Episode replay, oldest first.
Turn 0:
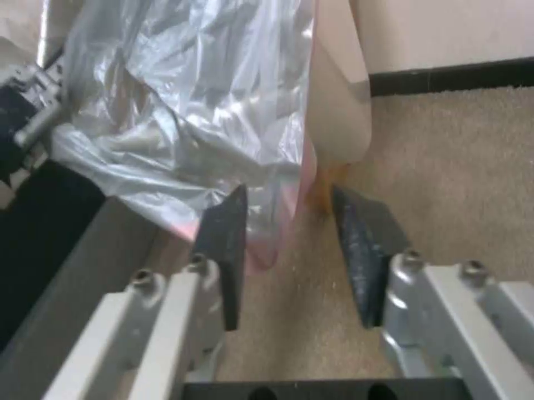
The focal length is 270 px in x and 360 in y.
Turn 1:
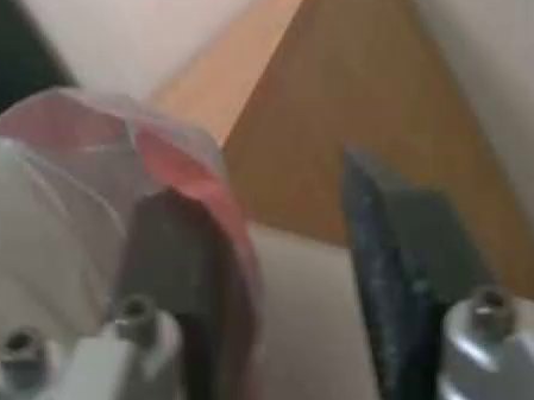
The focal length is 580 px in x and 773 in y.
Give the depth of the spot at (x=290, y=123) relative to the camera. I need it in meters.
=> approx. 0.415 m
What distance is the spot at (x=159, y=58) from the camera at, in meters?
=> approx. 0.762 m
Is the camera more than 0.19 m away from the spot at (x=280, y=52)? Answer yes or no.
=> yes
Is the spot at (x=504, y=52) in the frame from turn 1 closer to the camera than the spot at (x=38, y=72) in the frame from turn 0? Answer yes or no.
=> no
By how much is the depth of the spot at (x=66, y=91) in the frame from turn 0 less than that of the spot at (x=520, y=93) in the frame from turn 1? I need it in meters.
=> 0.403 m
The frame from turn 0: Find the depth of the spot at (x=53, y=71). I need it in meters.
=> approx. 0.205 m
